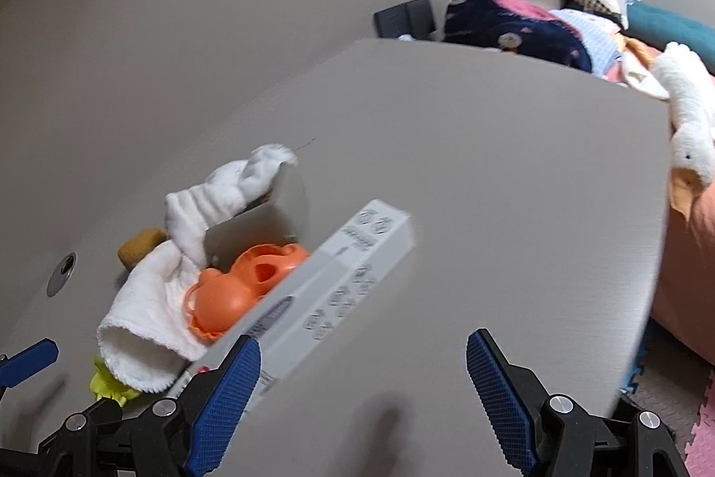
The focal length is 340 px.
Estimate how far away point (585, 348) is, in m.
0.135
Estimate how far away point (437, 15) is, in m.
0.599
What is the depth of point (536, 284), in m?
0.164
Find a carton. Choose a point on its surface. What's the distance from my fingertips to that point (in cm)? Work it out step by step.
Where the fingertips would meet: at (366, 344), depth ≈ 12.9 cm
Carton: at (319, 288), depth ≈ 16.2 cm
Ahead = object depth - fingertip depth = 16.2 - 12.9 = 3.3 cm
Right of the fingertips ≈ -2.2 cm
Down from the fingertips ≈ -1.8 cm
Straight-line distance = sqrt(ahead^2 + right^2 + down^2) = sqrt(3.3^2 + (-2.2)^2 + (-1.8)^2) = 4.4 cm
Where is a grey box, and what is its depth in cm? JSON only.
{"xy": [264, 222], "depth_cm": 19.9}
